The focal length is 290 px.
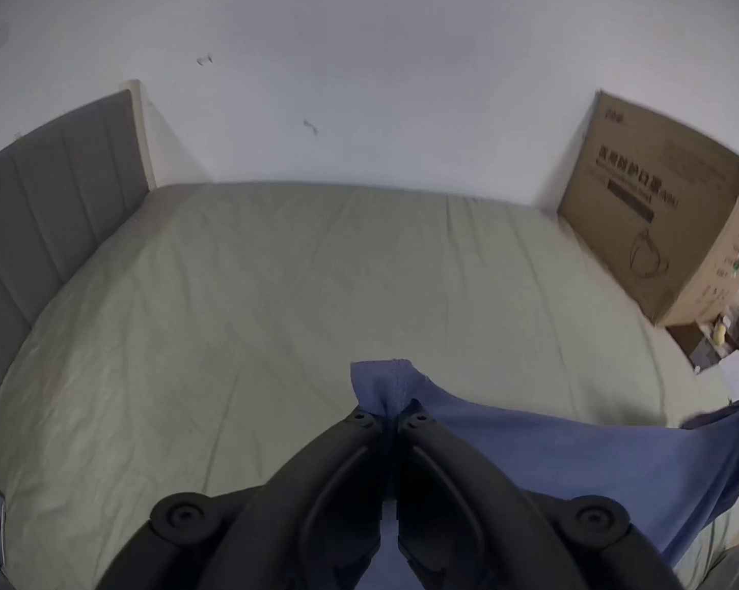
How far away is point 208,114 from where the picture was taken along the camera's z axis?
27.11 inches

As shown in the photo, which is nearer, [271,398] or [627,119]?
[271,398]

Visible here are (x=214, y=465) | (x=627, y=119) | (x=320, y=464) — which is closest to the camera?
(x=320, y=464)

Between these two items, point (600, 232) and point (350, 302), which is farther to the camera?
point (600, 232)

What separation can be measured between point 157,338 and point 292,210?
0.448 meters

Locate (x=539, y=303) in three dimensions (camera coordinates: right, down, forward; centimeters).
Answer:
(34.7, 2.2, 52.7)

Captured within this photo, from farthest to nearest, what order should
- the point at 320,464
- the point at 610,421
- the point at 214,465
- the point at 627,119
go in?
the point at 627,119 → the point at 610,421 → the point at 214,465 → the point at 320,464

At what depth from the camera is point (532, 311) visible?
20.11 inches

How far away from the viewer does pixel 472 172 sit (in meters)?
0.859

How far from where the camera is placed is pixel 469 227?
72.1 centimetres

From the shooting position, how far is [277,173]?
0.850 m

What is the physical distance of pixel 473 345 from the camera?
0.444 metres

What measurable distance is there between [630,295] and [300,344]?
84.4 cm

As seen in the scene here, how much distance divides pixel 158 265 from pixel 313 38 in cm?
69.1

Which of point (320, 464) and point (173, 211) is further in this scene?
point (173, 211)

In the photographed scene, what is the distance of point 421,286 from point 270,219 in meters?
0.400

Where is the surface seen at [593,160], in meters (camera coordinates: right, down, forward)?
(0.751, -0.448, 0.709)

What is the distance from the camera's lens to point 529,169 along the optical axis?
33.09 inches

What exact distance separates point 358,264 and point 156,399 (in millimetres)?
425

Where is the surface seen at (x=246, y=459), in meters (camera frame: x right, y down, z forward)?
(-0.147, 0.195, 0.291)

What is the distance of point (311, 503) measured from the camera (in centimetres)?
5.6

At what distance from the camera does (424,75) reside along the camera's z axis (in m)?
0.646

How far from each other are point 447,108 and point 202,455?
96.2 centimetres
